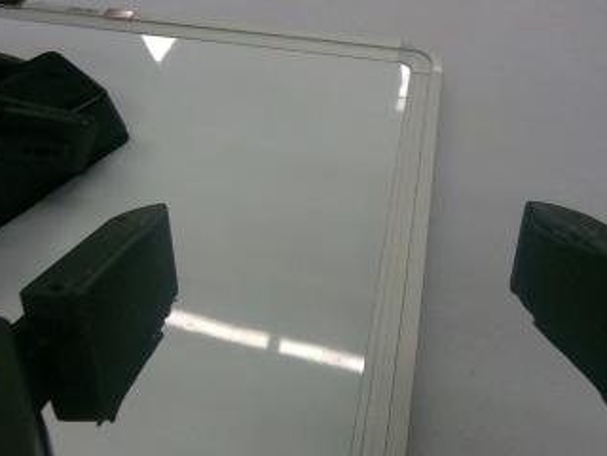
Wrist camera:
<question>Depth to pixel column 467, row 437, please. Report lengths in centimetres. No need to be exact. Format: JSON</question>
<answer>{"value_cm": 13}</answer>
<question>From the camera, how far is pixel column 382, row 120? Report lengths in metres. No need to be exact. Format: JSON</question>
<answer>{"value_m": 0.21}</answer>
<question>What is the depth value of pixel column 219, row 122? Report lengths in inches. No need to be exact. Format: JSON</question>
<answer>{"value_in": 9}</answer>
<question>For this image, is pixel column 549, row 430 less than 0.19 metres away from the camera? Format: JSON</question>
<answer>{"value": true}</answer>
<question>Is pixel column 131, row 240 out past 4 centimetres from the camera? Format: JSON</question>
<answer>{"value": true}</answer>
